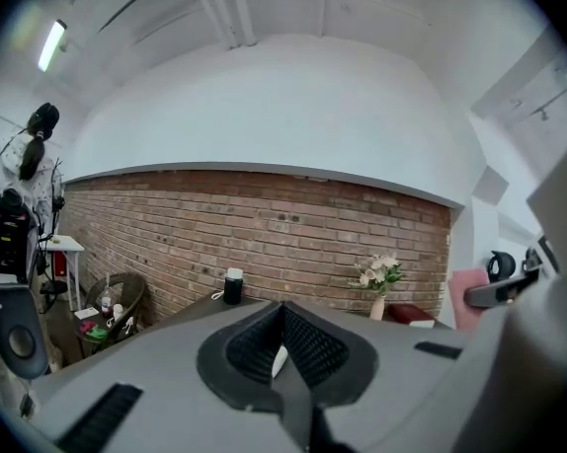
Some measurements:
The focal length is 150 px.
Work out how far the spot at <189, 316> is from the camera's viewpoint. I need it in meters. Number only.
0.431

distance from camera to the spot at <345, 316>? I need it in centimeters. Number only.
8.2

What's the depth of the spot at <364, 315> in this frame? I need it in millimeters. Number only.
627

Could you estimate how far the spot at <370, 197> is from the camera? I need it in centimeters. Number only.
75.5

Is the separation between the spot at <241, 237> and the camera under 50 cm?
no

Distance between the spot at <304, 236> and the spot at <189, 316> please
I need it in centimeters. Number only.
61.5

